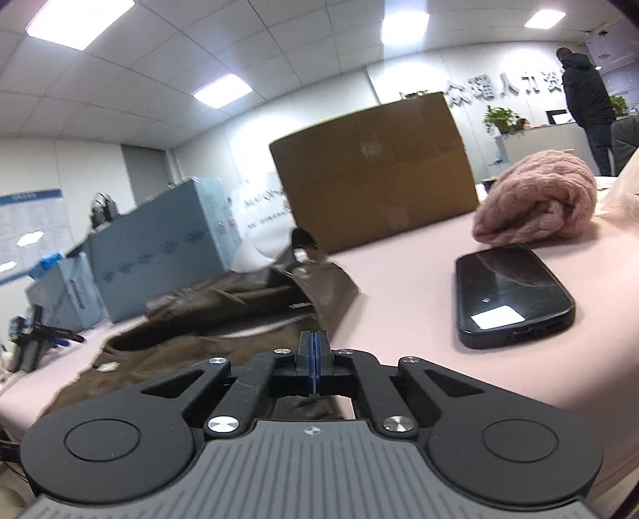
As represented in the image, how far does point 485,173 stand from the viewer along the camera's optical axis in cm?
367.6

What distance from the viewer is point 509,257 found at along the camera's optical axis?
0.814ft

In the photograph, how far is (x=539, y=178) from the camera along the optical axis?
0.242m

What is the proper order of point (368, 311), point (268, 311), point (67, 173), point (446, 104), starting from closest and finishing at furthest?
point (368, 311), point (268, 311), point (446, 104), point (67, 173)

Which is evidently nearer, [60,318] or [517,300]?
[517,300]

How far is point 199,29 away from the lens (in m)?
1.855

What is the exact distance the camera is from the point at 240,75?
3.035m

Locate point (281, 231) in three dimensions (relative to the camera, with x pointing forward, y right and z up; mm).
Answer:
(898, -86, 111)

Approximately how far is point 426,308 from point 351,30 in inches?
144.82

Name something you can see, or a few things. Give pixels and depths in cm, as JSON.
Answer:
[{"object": "dark phone", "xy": [513, 294], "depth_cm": 18.1}, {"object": "rolled pink knit garment", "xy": [539, 204], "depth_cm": 25.5}, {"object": "closed brown cardboard box", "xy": [376, 176], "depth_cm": 62.0}]

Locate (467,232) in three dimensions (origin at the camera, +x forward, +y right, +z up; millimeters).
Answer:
(442, 257, 58)

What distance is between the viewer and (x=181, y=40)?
190.4 centimetres

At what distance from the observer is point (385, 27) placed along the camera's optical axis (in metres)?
2.651

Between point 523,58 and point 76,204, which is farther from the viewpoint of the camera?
point 523,58

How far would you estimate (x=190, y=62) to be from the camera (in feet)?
7.631

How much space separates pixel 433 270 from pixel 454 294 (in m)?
0.085

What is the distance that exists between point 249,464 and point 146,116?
4097 millimetres

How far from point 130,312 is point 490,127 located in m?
3.540
